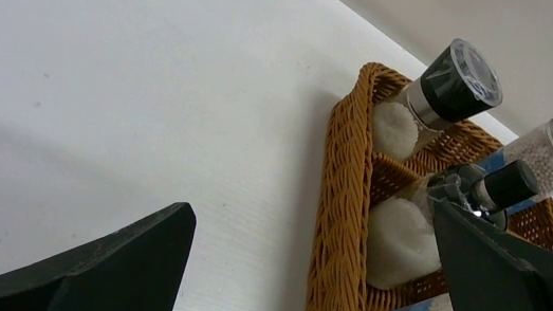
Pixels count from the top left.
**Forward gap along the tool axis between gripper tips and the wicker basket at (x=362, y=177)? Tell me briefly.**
About 10.0 centimetres, forward only.

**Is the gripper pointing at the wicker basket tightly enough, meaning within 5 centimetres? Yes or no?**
no

